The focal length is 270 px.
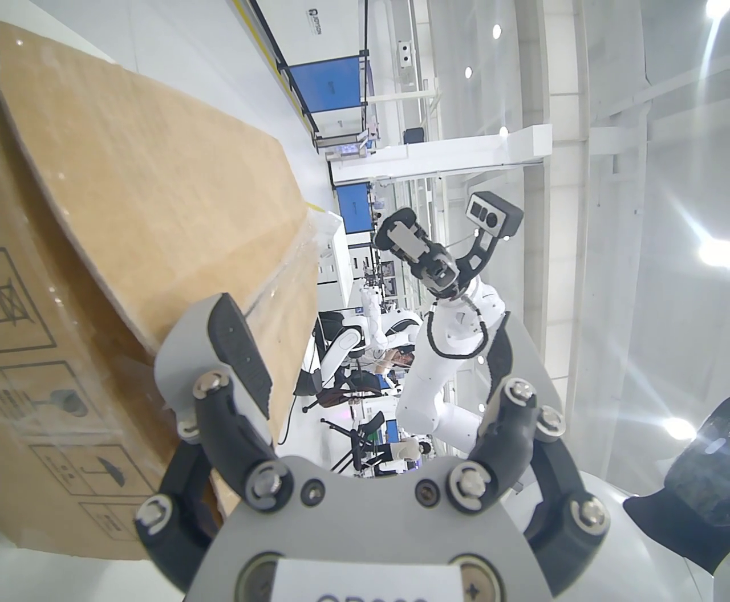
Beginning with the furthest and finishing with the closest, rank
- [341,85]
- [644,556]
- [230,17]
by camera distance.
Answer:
1. [341,85]
2. [230,17]
3. [644,556]

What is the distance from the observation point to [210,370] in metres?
0.079

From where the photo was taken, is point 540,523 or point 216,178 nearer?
point 540,523

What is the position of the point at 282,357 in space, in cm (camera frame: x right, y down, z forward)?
(-7.4, 4.7, 22.3)

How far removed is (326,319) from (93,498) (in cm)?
241.4

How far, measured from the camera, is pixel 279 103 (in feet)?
10.413

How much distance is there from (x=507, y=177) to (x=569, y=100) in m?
2.342

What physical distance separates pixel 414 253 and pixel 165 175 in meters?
0.250

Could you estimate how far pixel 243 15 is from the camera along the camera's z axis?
219.2 centimetres

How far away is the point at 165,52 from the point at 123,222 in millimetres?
1855

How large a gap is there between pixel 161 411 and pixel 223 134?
16.3 cm

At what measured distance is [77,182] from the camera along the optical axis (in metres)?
0.078

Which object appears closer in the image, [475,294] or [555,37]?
[475,294]

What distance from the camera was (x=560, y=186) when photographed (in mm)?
6697

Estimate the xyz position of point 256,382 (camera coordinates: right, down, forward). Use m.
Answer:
(-0.040, 0.028, 0.092)

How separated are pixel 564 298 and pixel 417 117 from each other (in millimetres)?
6466

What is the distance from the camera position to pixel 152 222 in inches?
3.85

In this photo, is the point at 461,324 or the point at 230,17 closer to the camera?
the point at 461,324

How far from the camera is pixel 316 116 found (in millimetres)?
4693

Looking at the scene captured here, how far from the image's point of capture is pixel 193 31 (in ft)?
4.741

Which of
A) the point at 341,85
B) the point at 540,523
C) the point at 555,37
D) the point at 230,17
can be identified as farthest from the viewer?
the point at 555,37

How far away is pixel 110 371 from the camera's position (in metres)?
0.093

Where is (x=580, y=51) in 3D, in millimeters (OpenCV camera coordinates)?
(4883, -5877, 5733)
